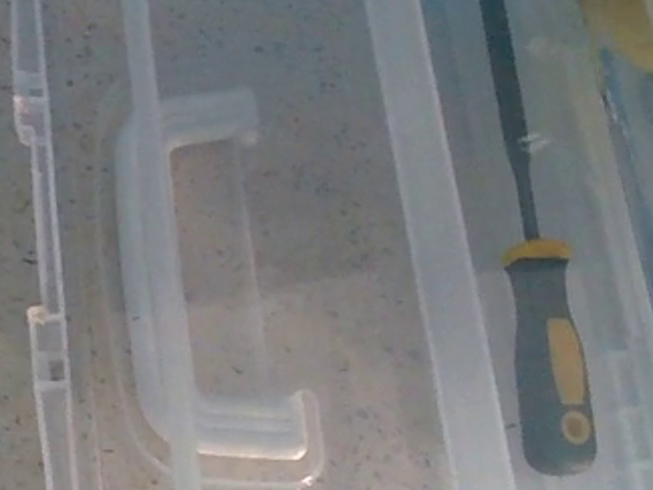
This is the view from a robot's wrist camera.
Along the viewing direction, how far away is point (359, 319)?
Roughly 0.284 m.
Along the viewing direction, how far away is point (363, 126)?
Roughly 0.313 m.
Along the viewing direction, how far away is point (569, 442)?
Roughly 0.198 m.
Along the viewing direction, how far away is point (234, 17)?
Roughly 0.310 m.
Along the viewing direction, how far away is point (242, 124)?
Roughly 0.292 m.
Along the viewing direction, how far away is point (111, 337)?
Roughly 0.251 m.
